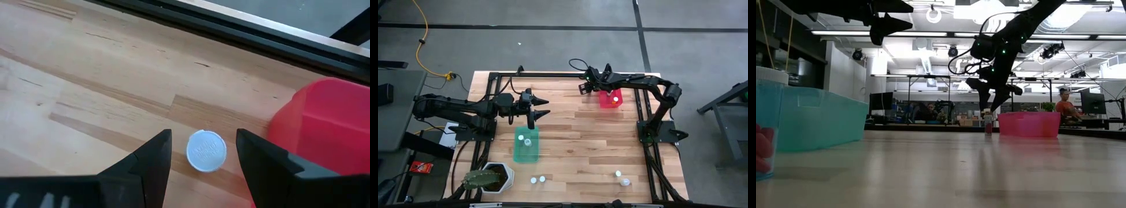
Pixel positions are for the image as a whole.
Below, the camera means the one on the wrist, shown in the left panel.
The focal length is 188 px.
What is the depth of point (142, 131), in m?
0.185
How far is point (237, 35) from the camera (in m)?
0.191
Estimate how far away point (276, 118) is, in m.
0.168
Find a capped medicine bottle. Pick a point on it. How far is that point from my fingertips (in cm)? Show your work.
Where the fingertips would meet: pixel (206, 135), depth ≈ 10.9 cm
Capped medicine bottle: pixel (205, 151), depth ≈ 11.9 cm
Forward = object depth - fingertip depth = 11.9 - 10.9 = 1.0 cm
Right of the fingertips ≈ 0.0 cm
Down from the fingertips ≈ 1.2 cm
Total distance = √(forward² + right² + down²) = √(1.0² + 0.0² + 1.2²) = 1.6 cm
